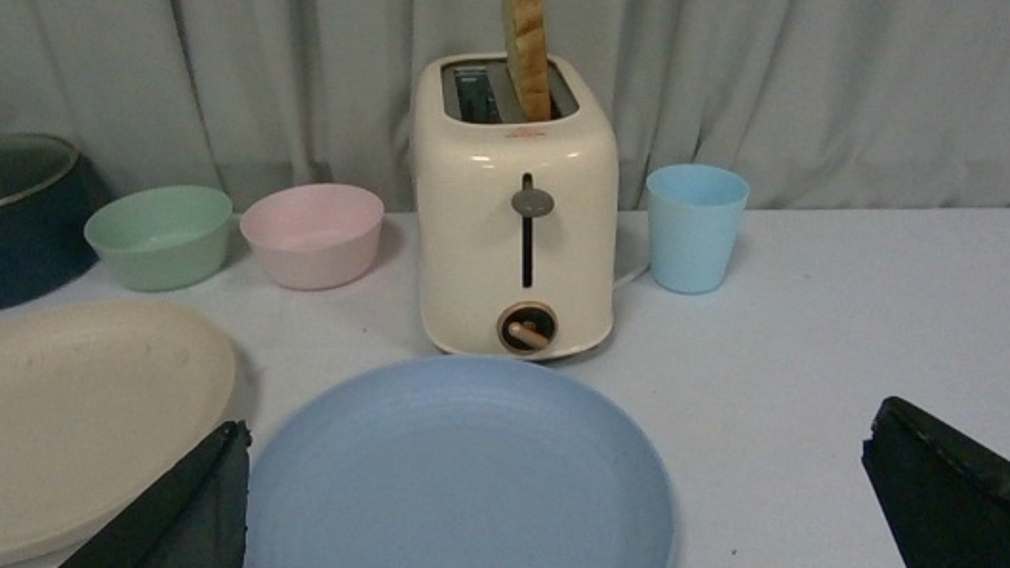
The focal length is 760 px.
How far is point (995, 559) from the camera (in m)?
0.075
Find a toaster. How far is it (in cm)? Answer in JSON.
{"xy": [513, 193], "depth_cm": 45.4}
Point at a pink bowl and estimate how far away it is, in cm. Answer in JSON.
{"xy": [332, 256], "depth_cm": 60.2}
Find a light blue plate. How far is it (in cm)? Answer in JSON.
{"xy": [462, 530], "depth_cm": 40.0}
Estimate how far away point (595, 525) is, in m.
0.399
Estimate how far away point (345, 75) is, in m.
0.631
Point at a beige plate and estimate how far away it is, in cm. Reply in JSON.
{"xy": [4, 446], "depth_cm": 46.1}
